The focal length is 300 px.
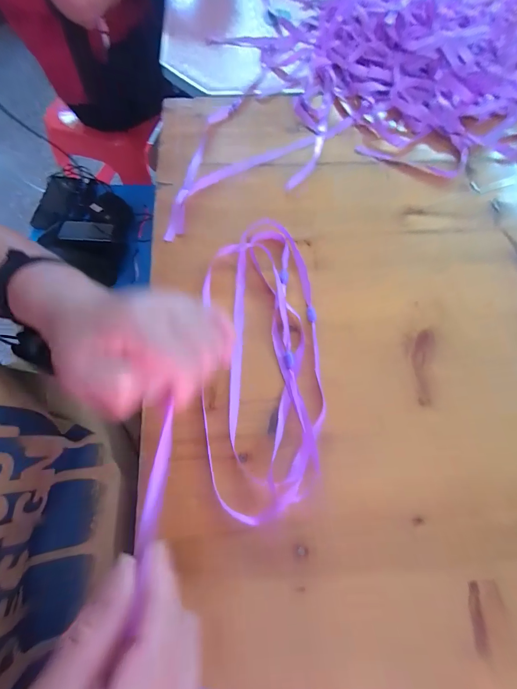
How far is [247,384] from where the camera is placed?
28.4cm

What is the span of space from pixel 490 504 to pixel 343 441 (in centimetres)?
13.3

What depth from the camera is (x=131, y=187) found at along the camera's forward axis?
0.80 metres

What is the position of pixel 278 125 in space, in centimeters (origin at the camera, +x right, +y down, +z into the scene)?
(2.6, -29.0, 39.6)

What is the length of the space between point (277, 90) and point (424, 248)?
309 mm

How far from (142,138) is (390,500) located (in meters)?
0.97

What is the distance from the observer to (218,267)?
0.32 m

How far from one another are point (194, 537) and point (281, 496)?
7.8 centimetres

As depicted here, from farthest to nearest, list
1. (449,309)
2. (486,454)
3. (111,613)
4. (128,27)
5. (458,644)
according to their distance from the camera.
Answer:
(128,27), (449,309), (486,454), (458,644), (111,613)

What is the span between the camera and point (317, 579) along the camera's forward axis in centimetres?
23.3

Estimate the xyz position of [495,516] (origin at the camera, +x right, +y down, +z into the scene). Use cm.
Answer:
(19.9, 14.4, 25.2)

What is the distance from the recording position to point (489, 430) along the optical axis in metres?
0.27

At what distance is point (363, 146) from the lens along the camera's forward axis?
1.254ft

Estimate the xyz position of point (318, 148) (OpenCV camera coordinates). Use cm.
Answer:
(7.7, -25.0, 38.1)

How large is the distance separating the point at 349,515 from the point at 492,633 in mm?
122

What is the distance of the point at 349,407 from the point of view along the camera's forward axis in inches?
10.89

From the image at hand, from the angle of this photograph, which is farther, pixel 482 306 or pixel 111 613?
pixel 482 306

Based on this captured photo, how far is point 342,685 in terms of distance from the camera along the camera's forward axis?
0.668ft

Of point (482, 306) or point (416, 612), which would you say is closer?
point (416, 612)

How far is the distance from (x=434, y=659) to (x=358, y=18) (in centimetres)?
74.0

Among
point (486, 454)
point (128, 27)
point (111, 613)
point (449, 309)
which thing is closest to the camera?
point (111, 613)

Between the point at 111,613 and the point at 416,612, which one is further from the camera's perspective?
the point at 416,612

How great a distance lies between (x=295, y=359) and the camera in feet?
0.94
